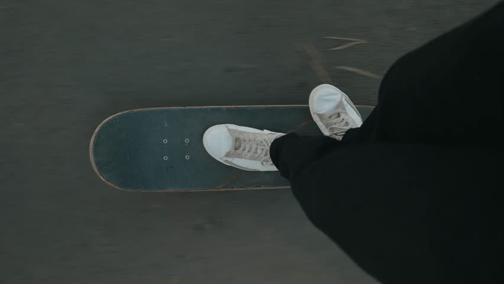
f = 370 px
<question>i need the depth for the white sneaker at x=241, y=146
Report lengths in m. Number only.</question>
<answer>0.883</answer>
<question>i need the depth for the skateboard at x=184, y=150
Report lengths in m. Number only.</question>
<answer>0.897</answer>
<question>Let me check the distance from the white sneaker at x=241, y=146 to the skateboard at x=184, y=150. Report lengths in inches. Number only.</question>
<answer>5.5</answer>
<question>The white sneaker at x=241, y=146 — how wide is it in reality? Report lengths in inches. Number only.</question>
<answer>3.8</answer>
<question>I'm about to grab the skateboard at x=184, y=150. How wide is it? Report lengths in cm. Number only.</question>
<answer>20.2</answer>
